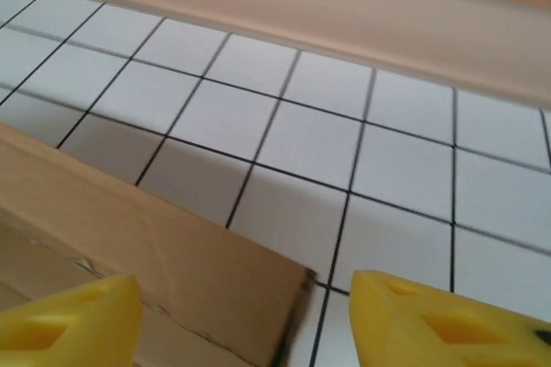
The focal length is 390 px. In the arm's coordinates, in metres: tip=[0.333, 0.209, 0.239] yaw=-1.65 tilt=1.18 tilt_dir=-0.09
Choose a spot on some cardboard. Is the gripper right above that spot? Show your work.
Cardboard: at (39, 224)
Going straight down, the gripper lands at: (240, 363)
Gap right in the image: about -0.094 m
Gap up in the image: about 0.058 m
Image right, in the arm's axes = (cos(yaw), sin(yaw)) = (cos(-1.65), sin(-1.65)) = (-0.079, -0.997)
Image up, in the arm's axes = (-sin(yaw), cos(yaw)) = (0.997, -0.079)
Move = gap right * image right + gap up * image up = -0.094 * (-0.079, -0.997) + 0.058 * (0.997, -0.079) = (0.065, 0.089) m
Goal = tip + move = (0.333, 0.209) + (0.065, 0.089) = (0.398, 0.298) m
Distance to move = sqrt(0.065^2 + 0.089^2) = 0.110 m
Lined up (within 0.02 m)? 0.110 >= 0.02, so no
